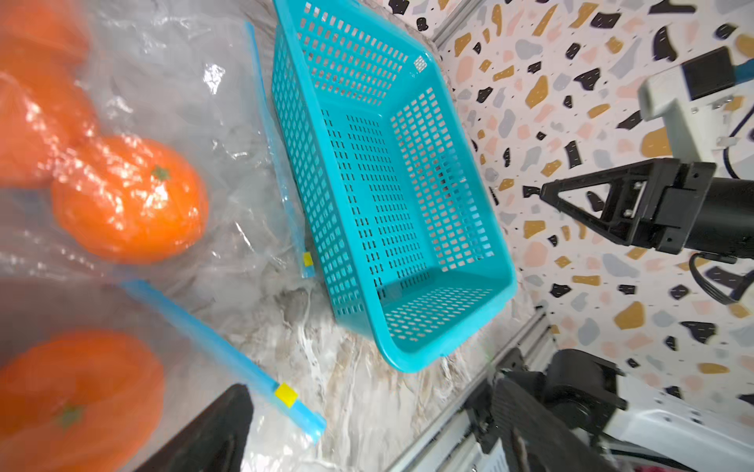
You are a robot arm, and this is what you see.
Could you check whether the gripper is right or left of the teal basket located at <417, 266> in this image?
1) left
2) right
1
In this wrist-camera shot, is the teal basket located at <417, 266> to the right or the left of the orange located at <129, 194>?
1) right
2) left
1
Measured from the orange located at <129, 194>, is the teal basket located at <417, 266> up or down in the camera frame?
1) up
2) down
2
